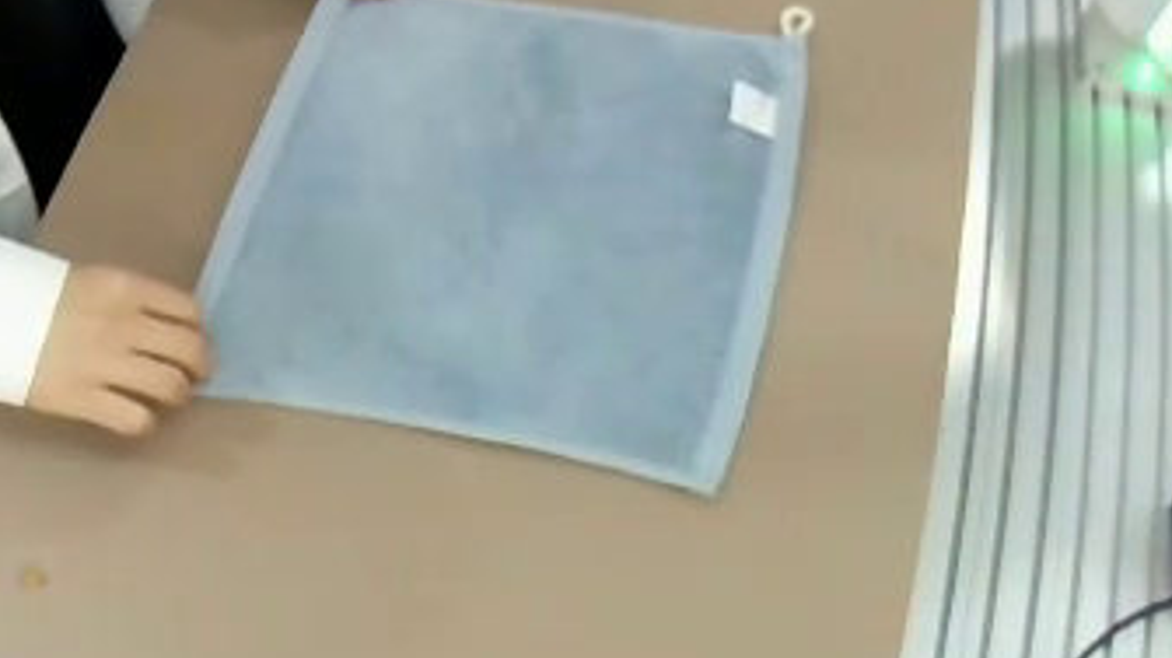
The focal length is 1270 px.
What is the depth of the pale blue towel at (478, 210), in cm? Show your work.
Real size ≈ 35.2 cm
Endpoints: (250, 165), (778, 271)
Apparent size = √((778 − 250)² + (271 − 165)²) = 539 px
Distance = focal length × real size ÷ apparent size = 1270 × 35.2 ÷ 539 = 82.9 cm
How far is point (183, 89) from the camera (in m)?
0.86
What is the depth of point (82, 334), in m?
0.69
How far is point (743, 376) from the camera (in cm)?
72.5
